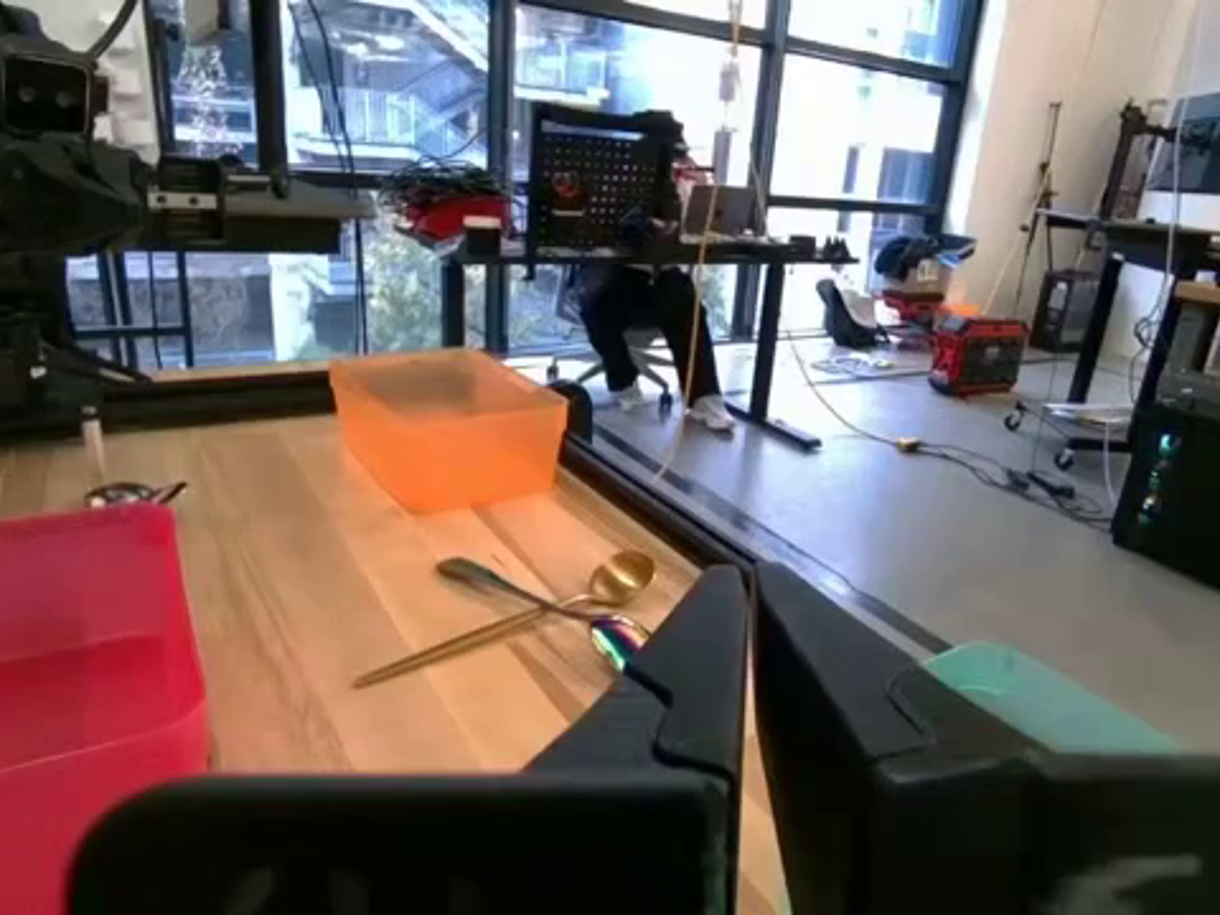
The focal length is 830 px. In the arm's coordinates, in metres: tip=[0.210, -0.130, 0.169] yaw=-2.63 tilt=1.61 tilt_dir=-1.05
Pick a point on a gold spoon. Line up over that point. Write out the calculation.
Gold spoon: pixel (621, 575)
Going straight down, the gripper lands: below the image
Gap right in the image ≈ -0.024 m
Gap up in the image ≈ 0.332 m
Image right, in the arm's axes = (cos(yaw), sin(yaw)) = (cos(-2.63), sin(-2.63)) = (-0.872, -0.490)
Image up, in the arm's axes = (-sin(yaw), cos(yaw)) = (0.490, -0.872)
Move = gap right * image right + gap up * image up = -0.024 * (-0.872, -0.490) + 0.332 * (0.490, -0.872) = (0.184, -0.278) m
Target = tip + move = (0.210, -0.130) + (0.184, -0.278) = (0.394, -0.408) m
Length of the move = sqrt(0.184^2 + (-0.278)^2) = 0.333 m
Already lined up (within 0.02 m)? 0.333 >= 0.02, so no
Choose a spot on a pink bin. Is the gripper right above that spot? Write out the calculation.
Pink bin: pixel (24, 707)
Going straight down, the gripper lands: below the image
Gap right in the image ≈ -0.269 m
Gap up in the image ≈ 0.196 m
Image right, in the arm's axes = (cos(yaw), sin(yaw)) = (cos(-2.63), sin(-2.63)) = (-0.872, -0.490)
Image up, in the arm's axes = (-sin(yaw), cos(yaw)) = (0.490, -0.872)
Move = gap right * image right + gap up * image up = -0.269 * (-0.872, -0.490) + 0.196 * (0.490, -0.872) = (0.331, -0.039) m
Target = tip + move = (0.210, -0.130) + (0.331, -0.039) = (0.541, -0.169) m
Length of the move = sqrt(0.331^2 + (-0.039)^2) = 0.333 m
Lined up (within 0.02 m)? 0.333 >= 0.02, so no
